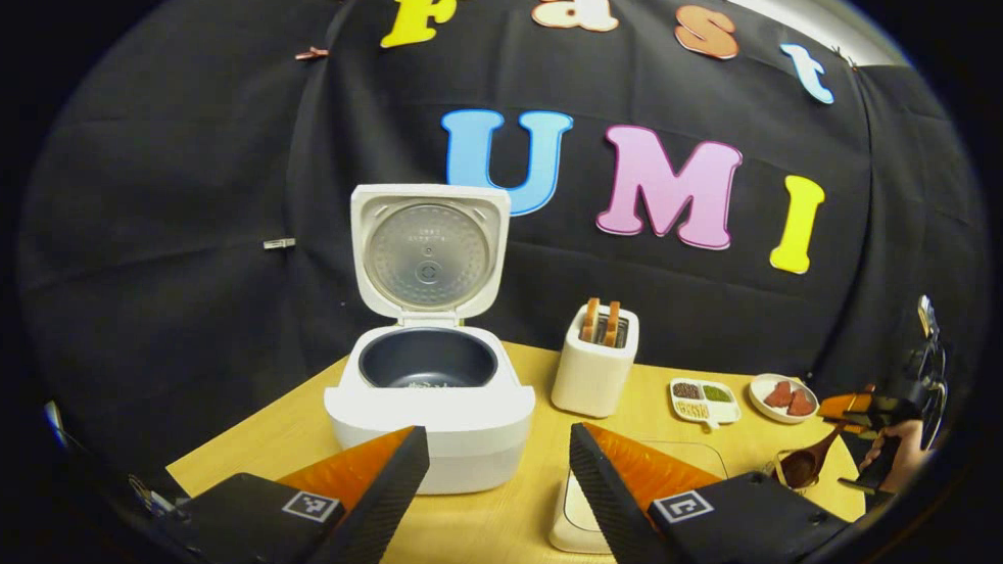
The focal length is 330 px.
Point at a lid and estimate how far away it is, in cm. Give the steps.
Location: (427, 226)
Edges: (354, 252), (504, 252)
Apparent size = 504 - 354 = 150 px
True size: about 23.7 cm
Distance = focal length * true size / apparent size = 330 * 23.7 / 150 = 52.1 cm
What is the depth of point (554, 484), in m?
0.374
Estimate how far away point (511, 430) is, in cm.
28.6
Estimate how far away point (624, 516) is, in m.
0.068
